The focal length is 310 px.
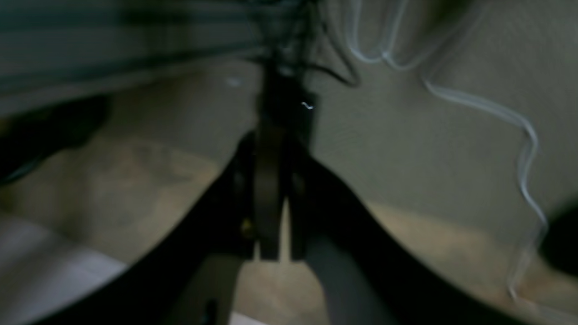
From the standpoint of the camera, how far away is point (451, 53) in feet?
0.843

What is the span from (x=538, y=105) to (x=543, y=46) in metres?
0.045

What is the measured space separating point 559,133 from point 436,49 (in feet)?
0.402

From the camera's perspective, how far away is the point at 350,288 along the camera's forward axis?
0.065 m

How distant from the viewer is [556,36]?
0.233 m

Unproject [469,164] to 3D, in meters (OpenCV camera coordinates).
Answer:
(0.166, 0.002, 0.284)

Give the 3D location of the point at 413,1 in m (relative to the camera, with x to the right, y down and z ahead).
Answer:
(0.099, -0.128, 0.252)

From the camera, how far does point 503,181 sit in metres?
0.282

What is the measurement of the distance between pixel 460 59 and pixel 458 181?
4.38 inches

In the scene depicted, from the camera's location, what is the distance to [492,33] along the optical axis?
0.802ft

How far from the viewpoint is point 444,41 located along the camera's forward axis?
0.838ft

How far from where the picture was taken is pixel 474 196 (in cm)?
29.5

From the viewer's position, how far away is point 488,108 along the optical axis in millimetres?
263

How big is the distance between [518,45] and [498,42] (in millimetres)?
14

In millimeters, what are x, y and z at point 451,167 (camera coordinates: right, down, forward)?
(153, 5, 291)

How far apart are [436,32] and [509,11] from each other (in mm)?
50

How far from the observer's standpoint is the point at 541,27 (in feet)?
0.768
